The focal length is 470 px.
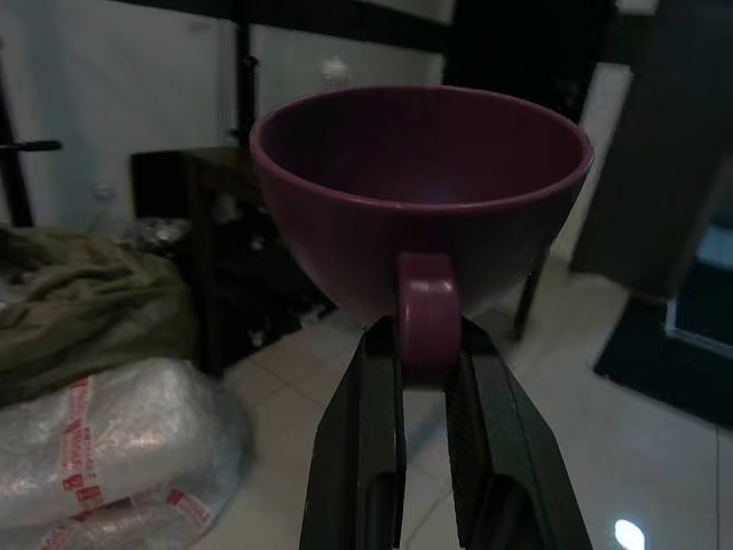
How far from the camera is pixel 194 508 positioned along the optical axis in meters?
0.92

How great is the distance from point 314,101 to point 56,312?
3.166 feet

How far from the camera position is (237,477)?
3.464 ft

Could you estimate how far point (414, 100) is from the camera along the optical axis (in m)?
0.17

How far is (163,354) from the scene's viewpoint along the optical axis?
3.445ft

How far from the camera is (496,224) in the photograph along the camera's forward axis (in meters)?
0.10

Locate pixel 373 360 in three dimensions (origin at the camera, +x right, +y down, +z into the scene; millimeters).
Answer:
(2, 16, 86)

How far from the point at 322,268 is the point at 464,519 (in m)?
0.07

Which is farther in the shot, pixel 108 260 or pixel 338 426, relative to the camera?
pixel 108 260

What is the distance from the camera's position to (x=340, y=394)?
83 millimetres

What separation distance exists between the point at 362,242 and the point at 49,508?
3.250ft

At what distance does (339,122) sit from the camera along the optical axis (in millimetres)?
169

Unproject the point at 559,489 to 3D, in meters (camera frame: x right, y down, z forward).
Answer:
(0.028, 0.032, 0.067)

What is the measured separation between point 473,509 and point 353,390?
0.087 ft

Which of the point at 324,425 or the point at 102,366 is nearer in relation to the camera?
the point at 324,425

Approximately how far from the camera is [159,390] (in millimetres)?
912

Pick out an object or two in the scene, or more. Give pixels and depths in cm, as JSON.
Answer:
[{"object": "maroon cup", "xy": [423, 195], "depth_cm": 18.6}]
